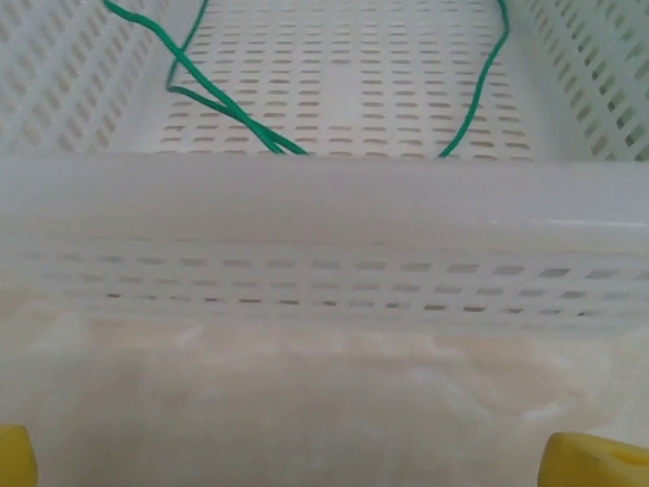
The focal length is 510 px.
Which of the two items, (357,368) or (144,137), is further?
(144,137)

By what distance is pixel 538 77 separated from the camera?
262 mm

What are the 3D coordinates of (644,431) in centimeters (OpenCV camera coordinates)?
(9.7, 5.7, 16.0)

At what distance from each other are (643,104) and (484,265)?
0.403ft

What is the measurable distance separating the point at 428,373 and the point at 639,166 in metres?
0.107

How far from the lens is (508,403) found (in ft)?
0.538

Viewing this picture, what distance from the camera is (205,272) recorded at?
0.125 meters

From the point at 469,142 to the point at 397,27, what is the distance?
0.105 metres

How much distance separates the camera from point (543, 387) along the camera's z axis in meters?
0.168

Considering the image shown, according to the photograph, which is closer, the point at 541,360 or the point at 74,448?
the point at 74,448

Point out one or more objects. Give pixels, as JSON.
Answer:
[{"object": "green cable", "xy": [505, 34]}]

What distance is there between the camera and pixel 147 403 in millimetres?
160

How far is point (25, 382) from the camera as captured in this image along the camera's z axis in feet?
0.536

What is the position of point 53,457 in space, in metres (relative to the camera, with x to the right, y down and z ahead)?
(-0.084, 0.066, 0.148)

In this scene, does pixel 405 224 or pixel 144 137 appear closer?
pixel 405 224

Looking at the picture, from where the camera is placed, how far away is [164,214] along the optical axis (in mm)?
74

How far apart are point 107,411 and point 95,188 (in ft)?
0.362

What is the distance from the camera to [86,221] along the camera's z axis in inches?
2.93
